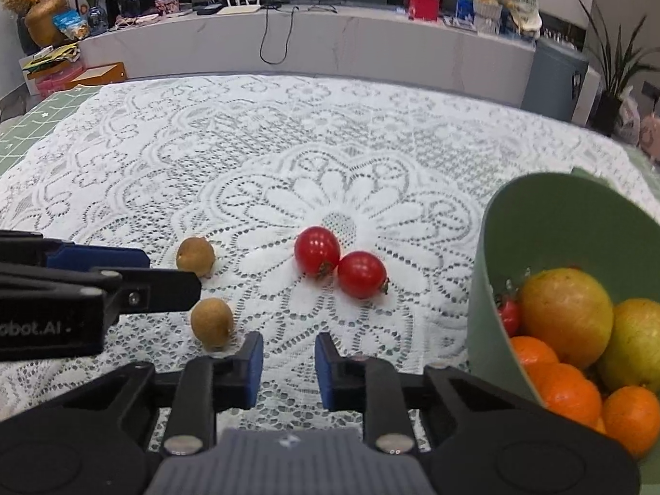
### Please give distance of the yellow fruit @ 567,312 from the small brown fruit @ 211,316. Use cm.
about 19.9 centimetres

### What gripper opening do I need for the small brown fruit @ 211,316 (cm)?
about 2.5 centimetres

### I'm about to grab the red tomato @ 361,271. How wide is it (cm)?
about 3.0 centimetres

